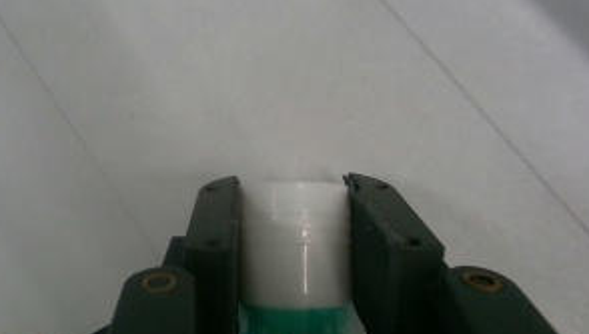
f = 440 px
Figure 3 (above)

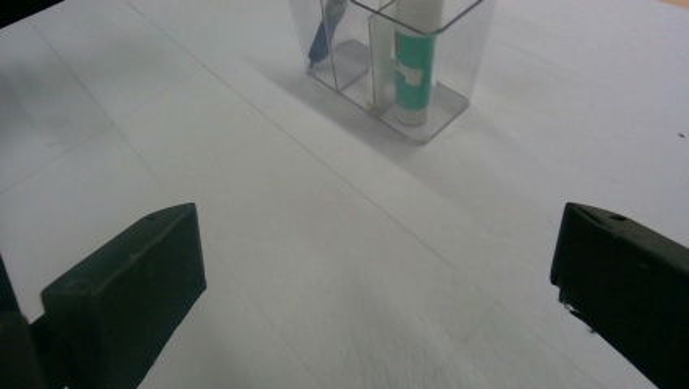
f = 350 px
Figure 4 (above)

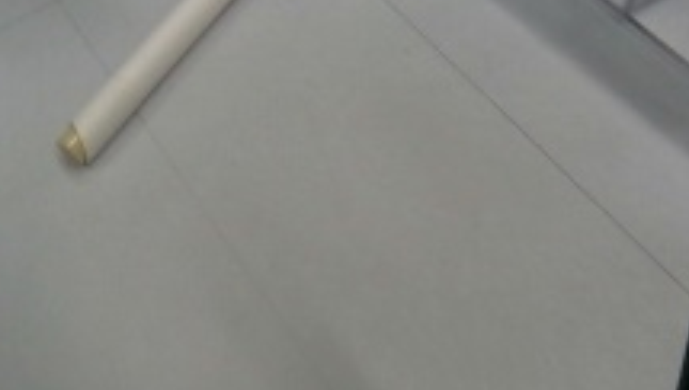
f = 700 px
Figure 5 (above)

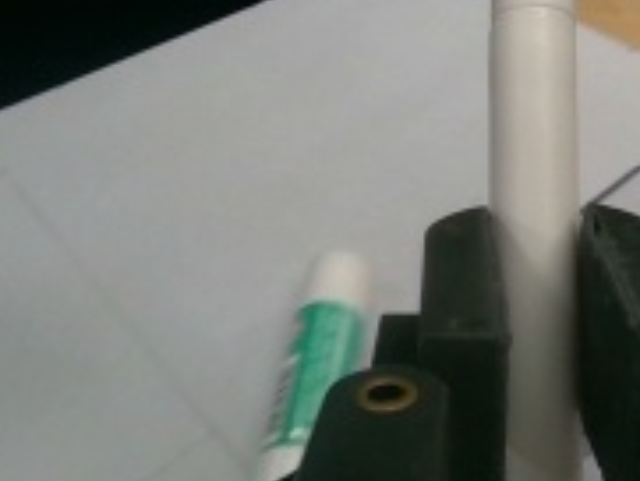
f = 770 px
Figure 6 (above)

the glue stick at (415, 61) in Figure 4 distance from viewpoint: 19 cm
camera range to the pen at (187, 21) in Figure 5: 23 cm
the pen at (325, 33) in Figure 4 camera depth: 24 cm
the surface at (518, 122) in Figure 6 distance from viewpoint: 9 cm
